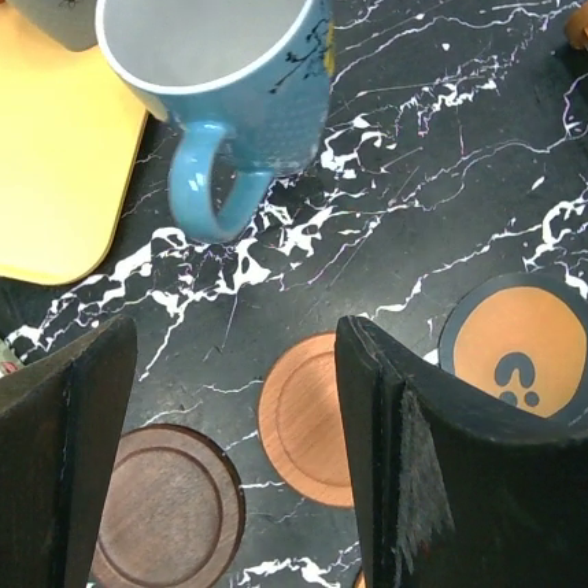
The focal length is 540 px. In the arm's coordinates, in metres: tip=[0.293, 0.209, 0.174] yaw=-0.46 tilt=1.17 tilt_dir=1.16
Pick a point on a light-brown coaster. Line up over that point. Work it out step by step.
Light-brown coaster: pixel (298, 413)
Going straight down, the gripper lands at: (273, 371)
Offset right in the image ≈ 0.013 m
Offset up in the image ≈ -0.022 m
Image right, in the arm's axes = (cos(yaw), sin(yaw)) = (cos(-0.46), sin(-0.46)) = (0.896, -0.444)
Image up, in the arm's axes = (-sin(yaw), cos(yaw)) = (0.444, 0.896)
Move = offset right × image right + offset up × image up = 0.013 × (0.896, -0.444) + (-0.022) × (0.444, 0.896) = (0.002, -0.025) m
New position = tip + move = (0.293, 0.209) + (0.002, -0.025) = (0.295, 0.184) m
Distance to move = √(0.002² + (-0.025)²) = 0.025 m
Lined up already (within 0.02 m)? 0.025 ≥ 0.02, so no
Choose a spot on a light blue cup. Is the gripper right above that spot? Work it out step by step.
Light blue cup: pixel (218, 36)
Going straight down, the gripper lands at: (273, 371)
Offset right in the image ≈ -0.015 m
Offset up in the image ≈ 0.134 m
Image right, in the arm's axes = (cos(yaw), sin(yaw)) = (cos(-0.46), sin(-0.46)) = (0.896, -0.444)
Image up, in the arm's axes = (-sin(yaw), cos(yaw)) = (0.444, 0.896)
Move = offset right × image right + offset up × image up = -0.015 × (0.896, -0.444) + 0.134 × (0.444, 0.896) = (0.046, 0.127) m
New position = tip + move = (0.293, 0.209) + (0.046, 0.127) = (0.339, 0.336) m
Distance to move = √(0.046² + 0.127²) = 0.135 m
Lined up (within 0.02 m)? 0.135 ≥ 0.02, so no
